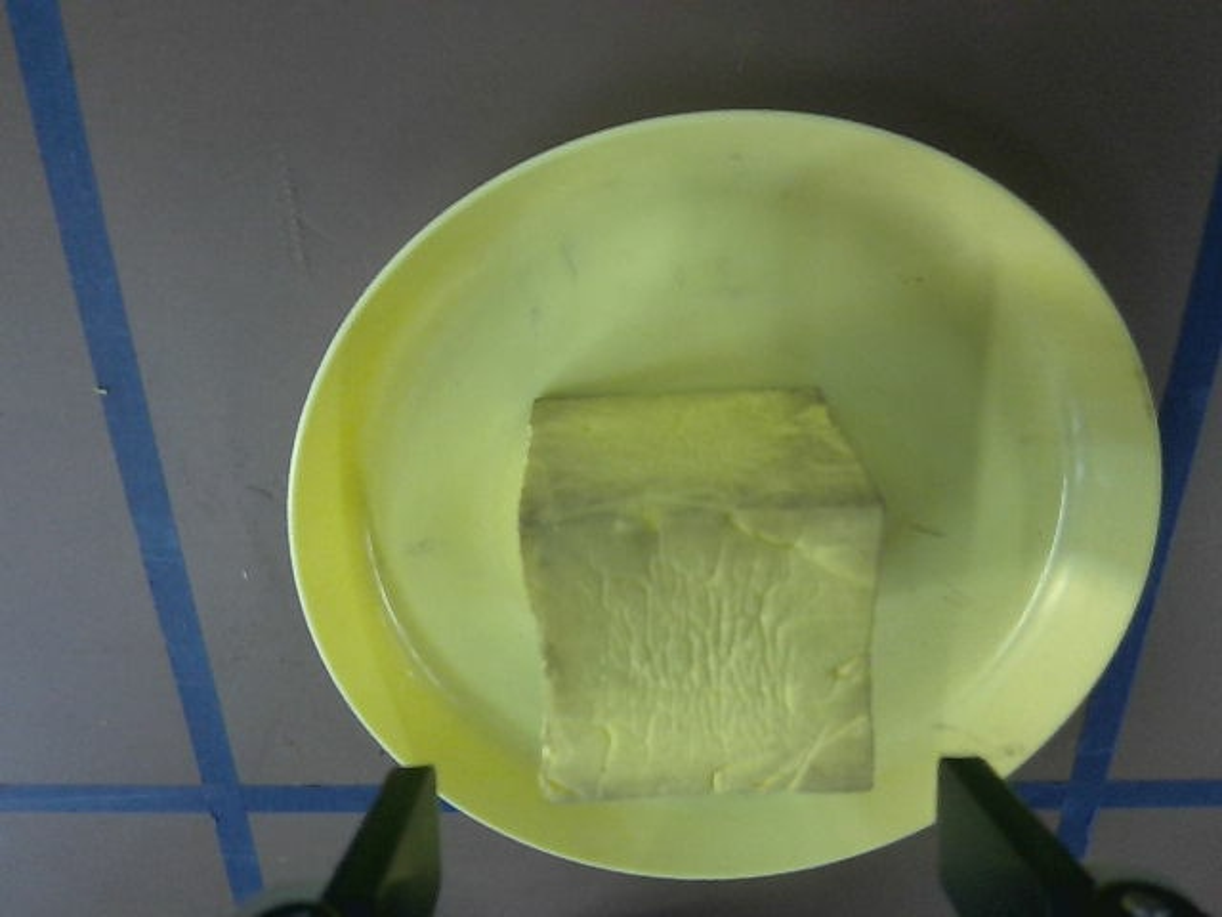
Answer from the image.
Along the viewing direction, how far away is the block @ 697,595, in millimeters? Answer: 147 millimeters.
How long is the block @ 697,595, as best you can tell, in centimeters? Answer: 8.1 centimeters.
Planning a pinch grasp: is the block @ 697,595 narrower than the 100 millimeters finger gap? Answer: Yes.
